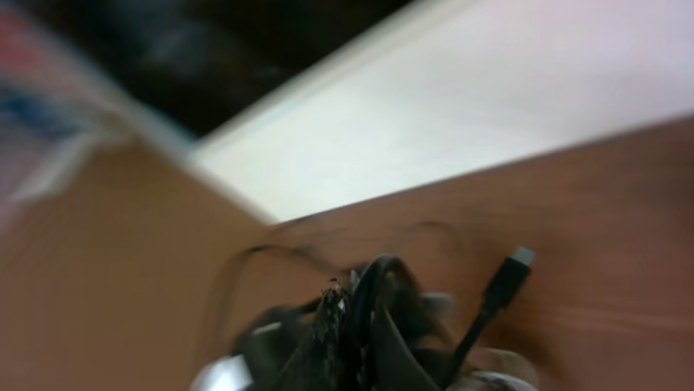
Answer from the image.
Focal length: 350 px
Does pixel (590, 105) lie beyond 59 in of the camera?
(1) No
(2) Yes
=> (1)
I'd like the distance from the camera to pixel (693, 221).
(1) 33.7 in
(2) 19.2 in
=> (2)
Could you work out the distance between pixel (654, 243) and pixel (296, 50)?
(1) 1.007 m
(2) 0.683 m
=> (2)
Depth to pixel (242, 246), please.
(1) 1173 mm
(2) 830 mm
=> (1)
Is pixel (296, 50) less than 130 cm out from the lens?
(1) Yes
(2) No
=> (1)
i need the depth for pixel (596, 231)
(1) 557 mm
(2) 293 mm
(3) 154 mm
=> (1)
